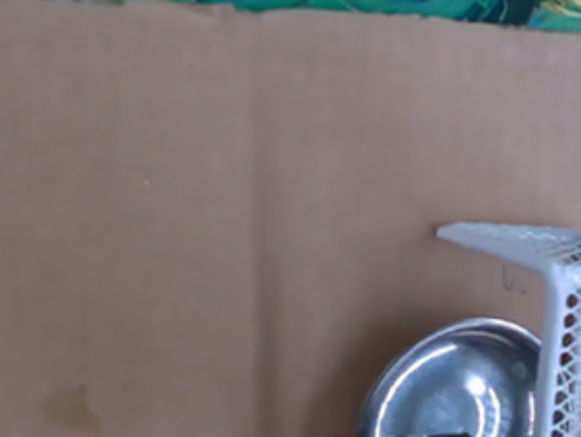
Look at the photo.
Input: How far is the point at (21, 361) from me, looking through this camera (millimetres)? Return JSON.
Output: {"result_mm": 249}
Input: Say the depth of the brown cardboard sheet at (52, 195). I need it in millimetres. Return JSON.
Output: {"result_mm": 246}
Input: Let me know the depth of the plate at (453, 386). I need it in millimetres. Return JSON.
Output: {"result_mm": 268}
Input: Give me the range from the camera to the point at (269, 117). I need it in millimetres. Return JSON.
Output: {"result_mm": 262}
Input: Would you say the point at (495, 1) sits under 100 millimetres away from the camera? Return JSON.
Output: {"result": false}
